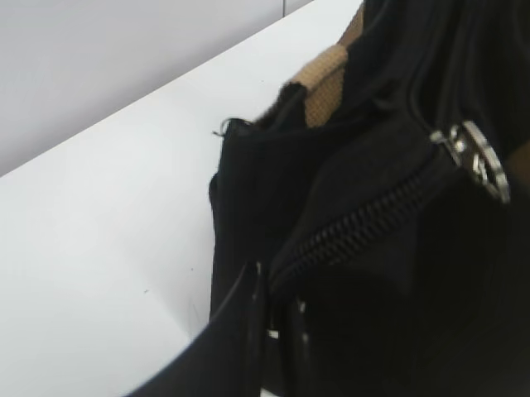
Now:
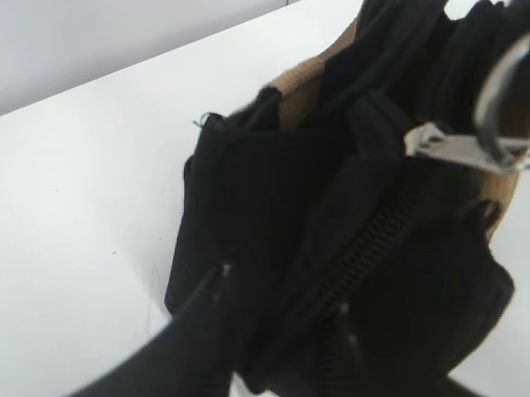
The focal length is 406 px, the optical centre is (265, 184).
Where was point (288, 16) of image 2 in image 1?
[291, 26]
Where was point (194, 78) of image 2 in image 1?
[205, 103]
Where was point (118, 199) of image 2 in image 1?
[144, 236]
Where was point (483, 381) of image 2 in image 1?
out of view
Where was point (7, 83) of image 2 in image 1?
[21, 134]
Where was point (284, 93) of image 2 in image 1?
[309, 88]
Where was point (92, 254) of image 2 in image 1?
[124, 297]
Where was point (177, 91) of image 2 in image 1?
[190, 117]
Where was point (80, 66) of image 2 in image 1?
[91, 107]
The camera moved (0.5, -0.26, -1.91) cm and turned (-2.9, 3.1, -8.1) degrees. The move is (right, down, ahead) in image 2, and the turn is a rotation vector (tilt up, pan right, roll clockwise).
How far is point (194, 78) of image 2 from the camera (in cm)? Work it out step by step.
In image 1: (205, 103)
Lens distortion: small
With the camera's turn undone = (205, 103) rotated by (2.9, -3.1, 8.1) degrees = (195, 71)
Shift in y = 71 - 78 = -7 px, too small to triangulate
Depth by eye ≈ 42.9 cm
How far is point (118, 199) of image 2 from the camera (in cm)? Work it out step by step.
In image 1: (144, 236)
Lens distortion: small
With the camera's turn undone = (144, 236) rotated by (2.9, -3.1, 8.1) degrees = (115, 197)
Shift in x = 115 - 118 = -3 px, too small to triangulate
Depth by eye ≈ 33.1 cm
